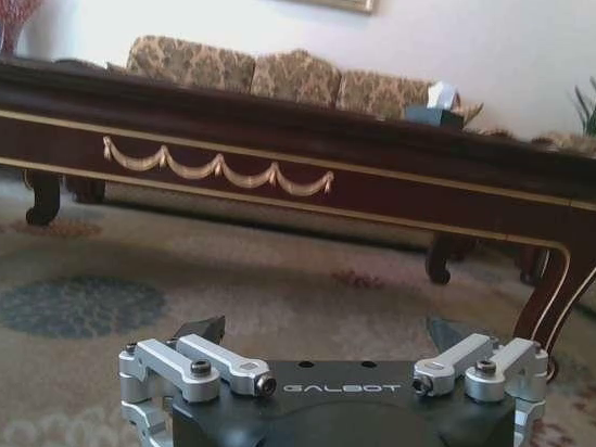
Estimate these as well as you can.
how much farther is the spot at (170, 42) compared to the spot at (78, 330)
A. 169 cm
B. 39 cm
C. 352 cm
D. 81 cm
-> A
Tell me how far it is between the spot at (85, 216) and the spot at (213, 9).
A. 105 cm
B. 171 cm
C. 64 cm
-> B
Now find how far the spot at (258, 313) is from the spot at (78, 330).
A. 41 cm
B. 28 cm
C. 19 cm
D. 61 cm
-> A
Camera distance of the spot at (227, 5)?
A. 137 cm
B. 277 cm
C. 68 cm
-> B
